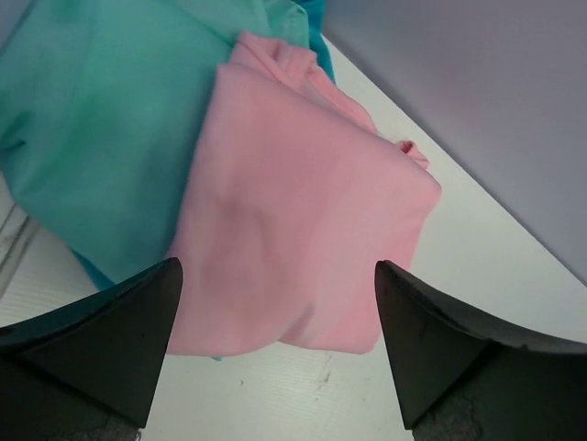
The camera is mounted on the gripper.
Please determine how far apart the spot at pixel 373,141 and the spot at pixel 169,96 are. Report lengths in millimeters. No need to be exact.
149 millimetres
need distance the spot at pixel 169,386 to the spot at pixel 449,386
Report lengths in millimeters. No need to be exact.
265 millimetres
Check the photo: how much farther is the spot at pixel 169,96 than the spot at pixel 449,386, in millimeters? No need to be exact.
137 millimetres
Are the camera and the spot at pixel 169,386 separated by more than 400 millimetres? Return a boolean.
false
Tell me the distance from the viewpoint to the spot at pixel 371,76. Report lengths in millimeters. No need to be exact.
338 millimetres
